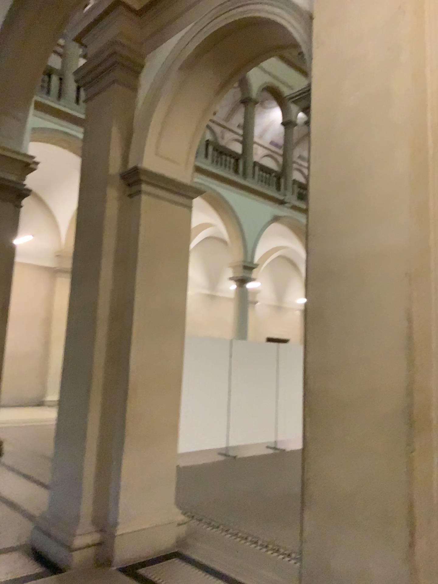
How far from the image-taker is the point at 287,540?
4250 millimetres

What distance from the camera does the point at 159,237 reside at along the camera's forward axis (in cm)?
428

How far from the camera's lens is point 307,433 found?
7.69 feet

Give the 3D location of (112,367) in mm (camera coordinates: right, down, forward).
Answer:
(-892, 635, 4035)

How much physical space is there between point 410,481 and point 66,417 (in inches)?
110

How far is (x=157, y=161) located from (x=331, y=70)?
6.79ft

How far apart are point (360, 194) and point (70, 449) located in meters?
2.99

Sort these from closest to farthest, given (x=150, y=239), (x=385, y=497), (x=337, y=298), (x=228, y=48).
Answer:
(x=385, y=497)
(x=337, y=298)
(x=228, y=48)
(x=150, y=239)

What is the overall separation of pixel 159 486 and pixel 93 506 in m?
0.55

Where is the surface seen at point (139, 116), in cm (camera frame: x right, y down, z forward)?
(-70, -150, 423)

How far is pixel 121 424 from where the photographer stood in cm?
393

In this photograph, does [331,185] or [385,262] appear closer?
[385,262]

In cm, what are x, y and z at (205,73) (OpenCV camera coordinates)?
(-12, -183, 411)

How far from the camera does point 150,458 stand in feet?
13.3

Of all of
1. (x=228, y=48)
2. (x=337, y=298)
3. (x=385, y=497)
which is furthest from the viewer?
(x=228, y=48)

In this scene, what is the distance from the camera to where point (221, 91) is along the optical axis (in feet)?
14.2

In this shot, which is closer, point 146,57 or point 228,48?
point 228,48

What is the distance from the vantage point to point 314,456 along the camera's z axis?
228 centimetres

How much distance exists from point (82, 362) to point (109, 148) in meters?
1.85

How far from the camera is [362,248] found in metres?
2.27

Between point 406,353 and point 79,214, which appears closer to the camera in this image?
point 406,353

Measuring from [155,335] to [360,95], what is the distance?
2.56m

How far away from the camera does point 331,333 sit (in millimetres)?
2330
